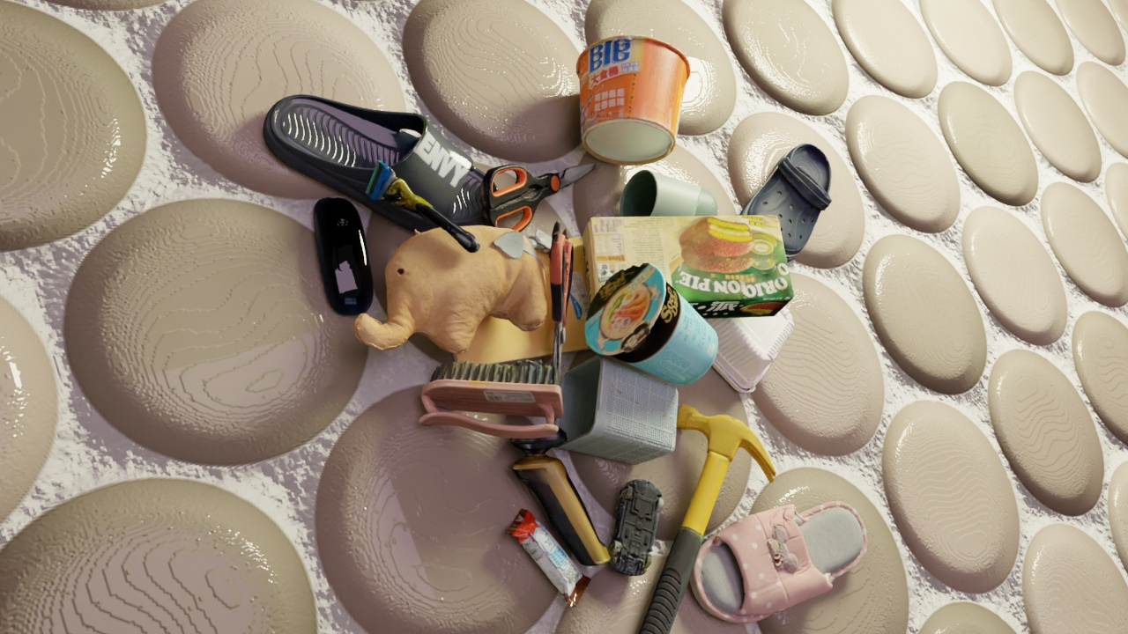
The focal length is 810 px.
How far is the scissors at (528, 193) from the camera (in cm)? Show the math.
Edges: (484, 172), (593, 170)
Physical size parallel to the image plane ~ 13.3 cm
Apparent size = sqrt((593 - 484)**2 + (172 - 170)**2) = 109 px
Distance = focal length * physical size / apparent size = 810 * 13.3 / 109 = 98.8 cm
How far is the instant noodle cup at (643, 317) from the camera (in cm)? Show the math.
Edges: (592, 299), (717, 351)
Physical size parallel to the image plane ~ 14.8 cm
Apparent size = sqrt((717 - 592)**2 + (351 - 299)**2) = 135 px
Distance = focal length * physical size / apparent size = 810 * 14.8 / 135 = 88.8 cm
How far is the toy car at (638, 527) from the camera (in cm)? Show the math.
Edges: (644, 480), (624, 575)
Physical size parallel to the image plane ~ 10.6 cm
Apparent size = sqrt((644 - 624)**2 + (575 - 480)**2) = 97 px
Distance = focal length * physical size / apparent size = 810 * 10.6 / 97 = 88.5 cm
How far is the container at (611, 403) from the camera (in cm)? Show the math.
Edges: (558, 422), (676, 422)
Physical size parallel to the image plane ~ 13.1 cm
Apparent size = 676 - 558 = 118 px
Distance = focal length * physical size / apparent size = 810 * 13.1 / 118 = 89.9 cm
